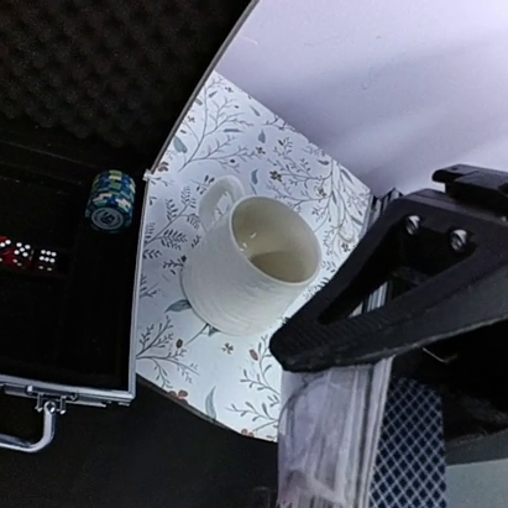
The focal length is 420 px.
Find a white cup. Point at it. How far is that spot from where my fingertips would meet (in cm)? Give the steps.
Where the fingertips would meet: at (306, 504), depth ~ 9.4 cm
White cup: at (247, 263), depth ~ 30.1 cm
Forward = object depth - fingertip depth = 30.1 - 9.4 = 20.7 cm
Right of the fingertips ~ -4.2 cm
Down from the fingertips ~ -7.2 cm
Distance = sqrt(forward**2 + right**2 + down**2) = sqrt(20.7**2 + (-4.2)**2 + (-7.2)**2) = 22.3 cm
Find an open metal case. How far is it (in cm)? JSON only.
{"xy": [25, 383], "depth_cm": 21.1}
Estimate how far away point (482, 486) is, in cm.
46.4
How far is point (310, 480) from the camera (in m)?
0.07
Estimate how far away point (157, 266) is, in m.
0.35
